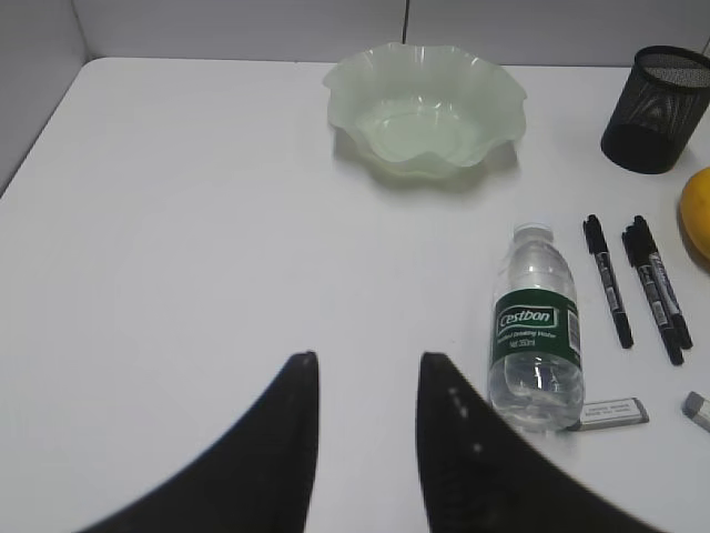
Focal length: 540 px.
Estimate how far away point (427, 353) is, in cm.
39.6
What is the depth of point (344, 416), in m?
0.37
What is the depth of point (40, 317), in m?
0.43
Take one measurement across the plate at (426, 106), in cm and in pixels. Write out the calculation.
True span ≈ 20.0 cm
Opposite edges: (327, 107), (524, 117)
Span in pixels = sqrt((524 - 327)^2 + (117 - 107)^2) = 197 px
